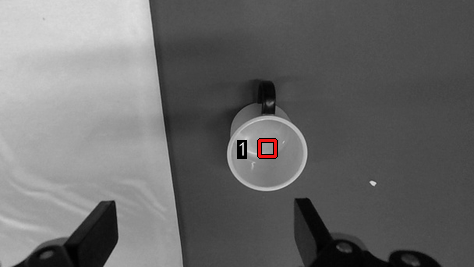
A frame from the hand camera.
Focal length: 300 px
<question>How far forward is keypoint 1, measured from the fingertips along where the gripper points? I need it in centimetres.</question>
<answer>27.5cm.</answer>
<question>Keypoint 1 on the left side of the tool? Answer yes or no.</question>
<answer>No.</answer>
